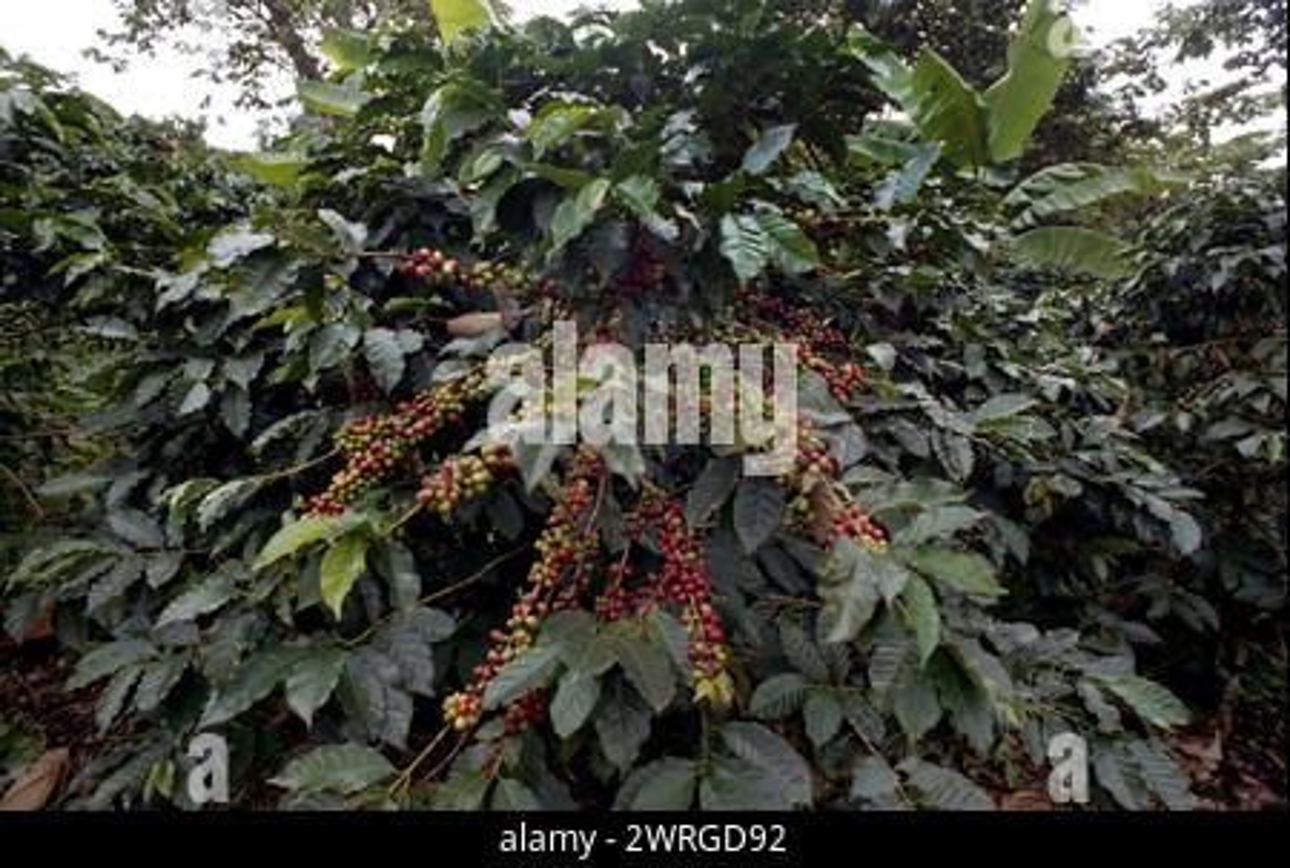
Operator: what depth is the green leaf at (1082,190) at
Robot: 2.82 m
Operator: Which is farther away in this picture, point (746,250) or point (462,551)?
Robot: point (462,551)
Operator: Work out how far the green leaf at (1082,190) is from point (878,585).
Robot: 1.33 m
